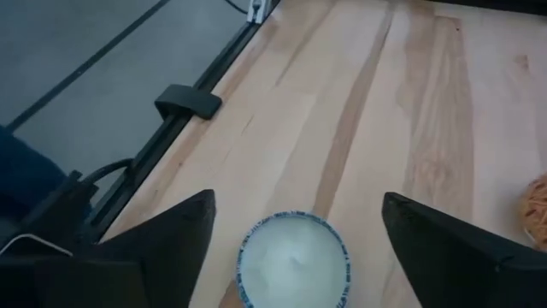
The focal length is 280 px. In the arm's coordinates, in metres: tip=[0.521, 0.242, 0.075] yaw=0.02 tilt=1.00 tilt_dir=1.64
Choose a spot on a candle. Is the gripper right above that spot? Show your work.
Candle: at (293, 256)
Spot straight below the gripper: (299, 264)
Gap right in the image: about -0.003 m
Gap up in the image: about 0.005 m
Image right, in the arm's axes = (cos(yaw), sin(yaw)) = (cos(0.02), sin(0.02)) = (1.000, 0.020)
Image up, in the arm's axes = (-sin(yaw), cos(yaw)) = (-0.020, 1.000)
Move = gap right * image right + gap up * image up = -0.003 * (1.000, 0.020) + 0.005 * (-0.020, 1.000) = (-0.003, 0.005) m
Target = tip + move = (0.521, 0.242) + (-0.003, 0.005) = (0.518, 0.247) m
Length of the move = sqrt((-0.003)^2 + 0.005^2) = 0.006 m
Lined up (within 0.02 m)? 0.006 < 0.02, so yes
